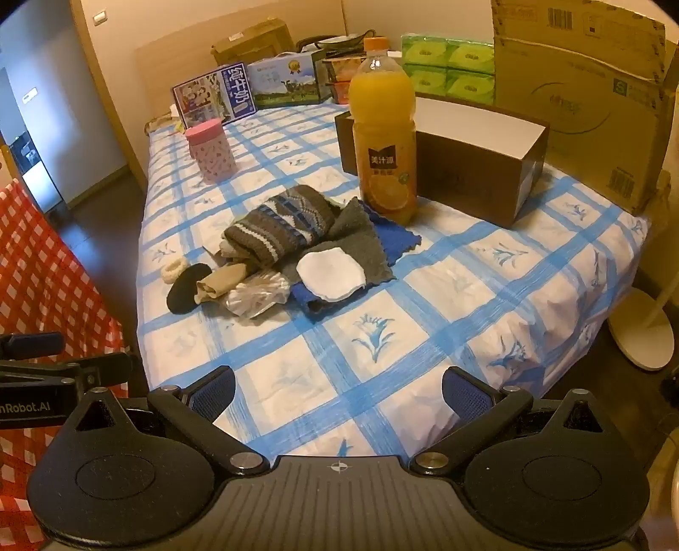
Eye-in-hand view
**Find the depth of the point at column 129, row 211. Answer in a sentence.**
The picture puts the point at column 129, row 211 at a depth of 76.6 in.

**Work out how far the point at column 370, row 105 is from the point at column 242, row 249. Reply in plain English.**
Straight-line distance, the point at column 370, row 105 to the point at column 242, row 249: 9.6 in.

**Which sits further from the lens, the point at column 451, row 357 or the point at column 242, row 249? Answer in a sentence.**
Looking at the point at column 242, row 249 and the point at column 451, row 357, the one further back is the point at column 242, row 249.

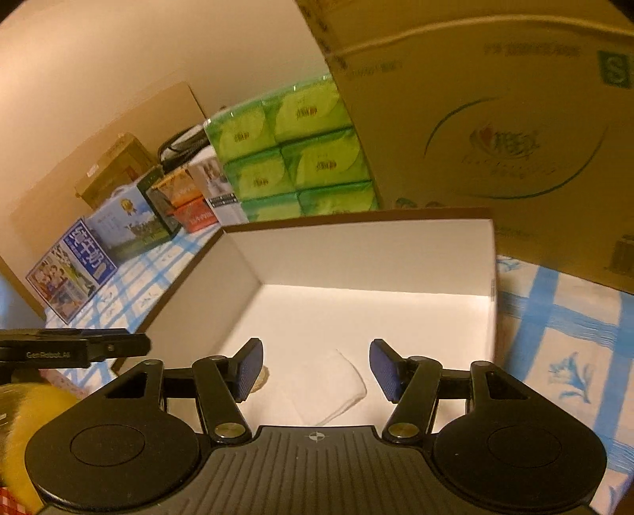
**Find the depth of the point at column 434, row 340. Answer in a sentence.**
The picture puts the point at column 434, row 340 at a depth of 11.3 in.

**Work out how far the point at column 434, row 340 is from the point at column 560, row 369. Reply in plain English.**
Straight-line distance, the point at column 434, row 340 to the point at column 560, row 369: 5.6 in.

**Which sits further from the lens, the point at column 435, row 232 or the point at column 344, row 142? Answer in a sentence.**
Looking at the point at column 344, row 142 and the point at column 435, row 232, the one further back is the point at column 344, row 142.

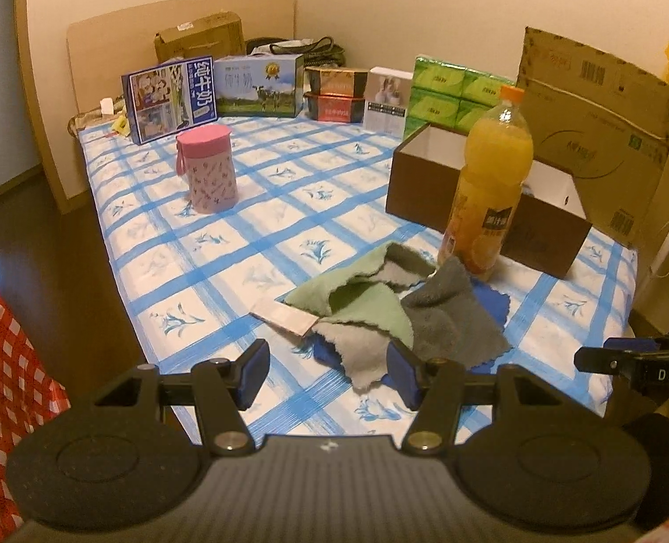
**Find the depth of the point at column 111, row 209. Answer in a sentence.**
The picture puts the point at column 111, row 209 at a depth of 22.0 in.

**Work out how far the point at column 547, row 86 is from the point at column 564, row 386. Reply in plain English.**
Straight-line distance, the point at column 547, row 86 to the point at column 564, row 386: 25.0 in.

**Which sits further from the lens, the point at column 110, row 414 or the point at column 547, row 86? Answer in a sentence.**
Looking at the point at column 547, row 86 and the point at column 110, row 414, the one further back is the point at column 547, row 86.

